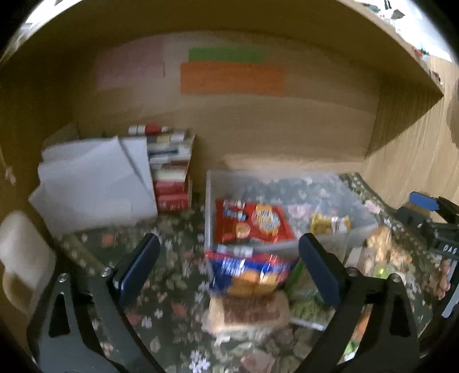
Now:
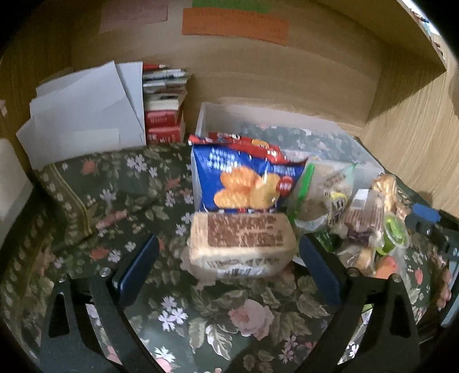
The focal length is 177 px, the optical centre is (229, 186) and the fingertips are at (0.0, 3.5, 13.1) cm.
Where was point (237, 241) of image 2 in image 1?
[245, 318]
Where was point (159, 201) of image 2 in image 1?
[177, 271]
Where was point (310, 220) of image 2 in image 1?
[306, 289]
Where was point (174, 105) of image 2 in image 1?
[181, 176]
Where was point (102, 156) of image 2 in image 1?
[119, 231]
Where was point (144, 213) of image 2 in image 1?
[165, 283]
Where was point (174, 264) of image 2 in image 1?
[196, 326]
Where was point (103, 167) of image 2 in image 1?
[121, 240]
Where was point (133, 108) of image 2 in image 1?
[142, 181]
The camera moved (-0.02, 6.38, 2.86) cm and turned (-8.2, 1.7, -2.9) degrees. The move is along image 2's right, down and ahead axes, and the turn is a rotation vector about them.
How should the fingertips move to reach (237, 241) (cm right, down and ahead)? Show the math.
Match in image 1: (245, 318)
Lens distortion: too large to triangulate
Depth by eye ~ 11.0 cm
Right of the camera = (x - centre x) * depth / focal length = (237 - 229) * 11.0 / 177 = 0.5 cm
Down from the camera = (y - centre y) * depth / focal length = (241 - 186) * 11.0 / 177 = 3.4 cm
From the fingertips = (right, down, depth) - fingertips = (0.5, 3.4, 11.0) - (0.0, 3.5, 13.1) = (0.5, -0.1, -2.1) cm
Would closing now pinch that exact spot? yes
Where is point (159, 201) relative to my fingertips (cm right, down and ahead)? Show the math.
Match in image 1: (177, 271)
Lens distortion: too large to triangulate
Depth by eye ~ 20.0 cm
Right of the camera ~ -8.3 cm
Down from the camera ~ 1.9 cm
From the fingertips = (right, down, depth) - fingertips = (-8.3, 1.9, 20.0) - (0.0, 3.5, 13.1) = (-8.3, -1.6, 6.9) cm
Would closing now pinch that exact spot? no
